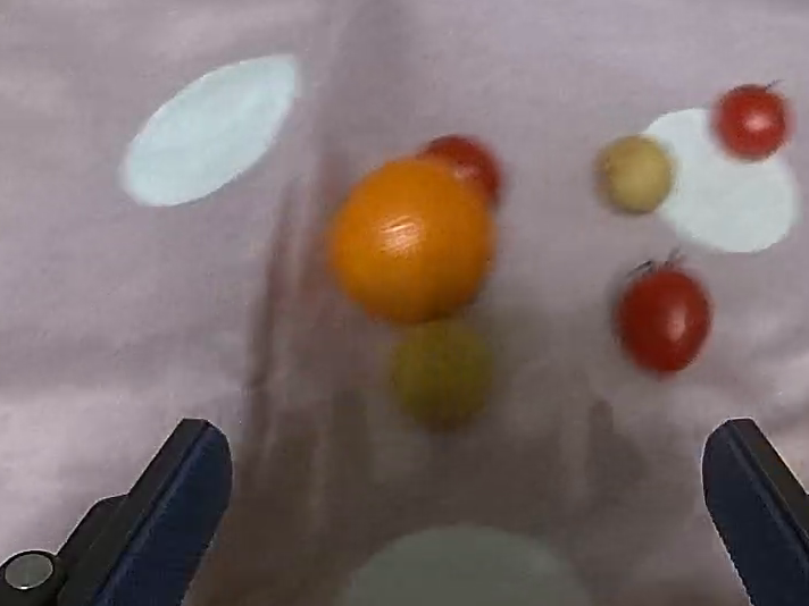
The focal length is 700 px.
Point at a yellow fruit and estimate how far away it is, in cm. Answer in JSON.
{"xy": [441, 371], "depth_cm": 17.5}
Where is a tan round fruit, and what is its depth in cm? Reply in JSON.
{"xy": [636, 166], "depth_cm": 23.0}
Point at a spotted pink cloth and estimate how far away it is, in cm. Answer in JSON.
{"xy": [6, 217], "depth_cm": 20.1}
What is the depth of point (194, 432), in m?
0.102
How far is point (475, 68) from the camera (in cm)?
26.9
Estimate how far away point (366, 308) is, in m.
0.187
